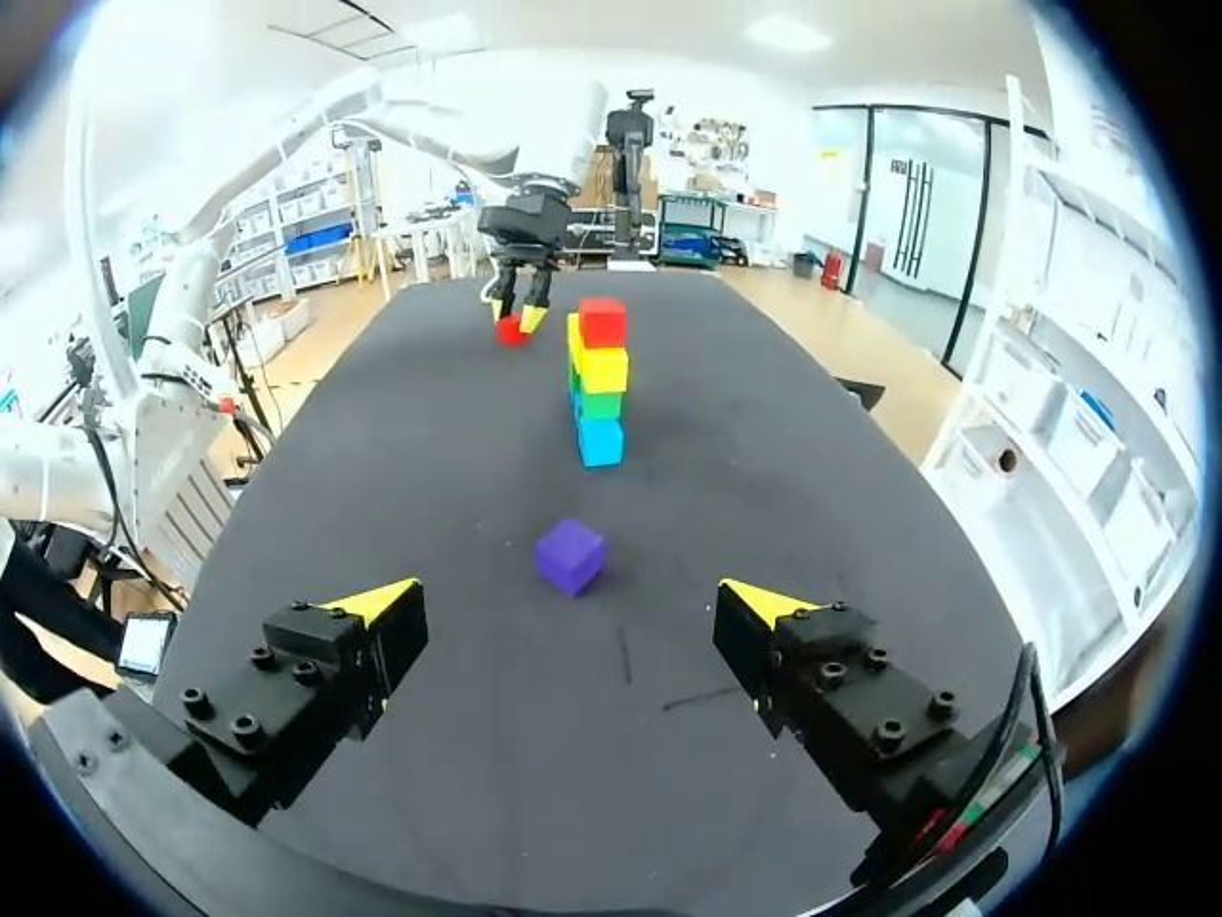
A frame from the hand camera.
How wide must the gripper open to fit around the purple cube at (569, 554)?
Looks like 3.9 cm.

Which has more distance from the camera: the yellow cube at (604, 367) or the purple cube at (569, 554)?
My answer is the yellow cube.

